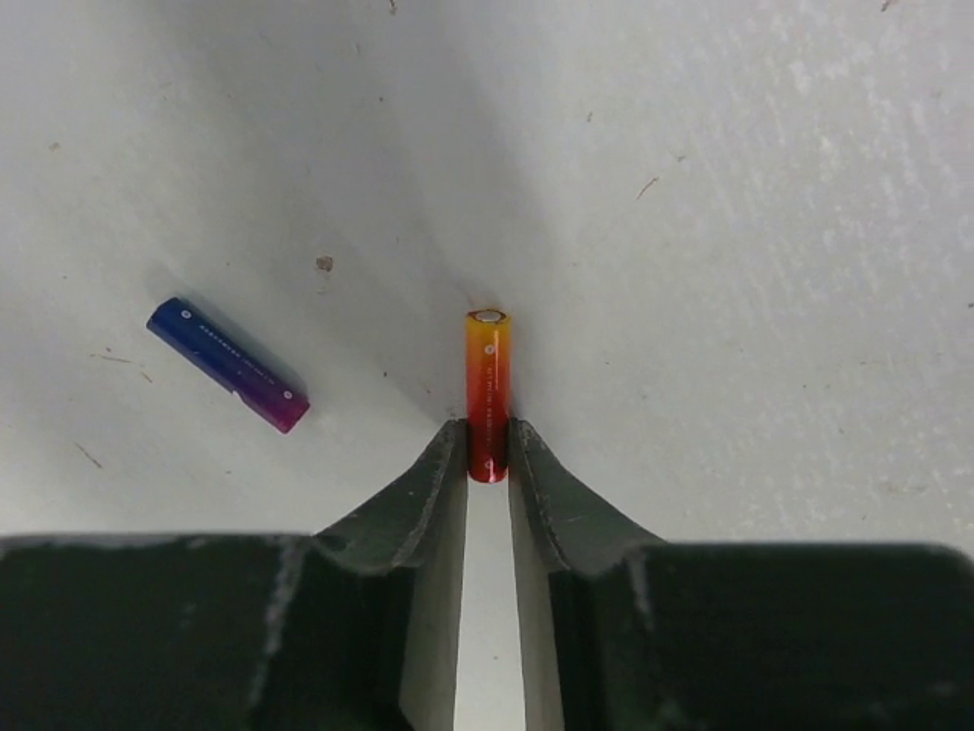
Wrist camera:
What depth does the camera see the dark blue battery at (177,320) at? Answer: 143 mm
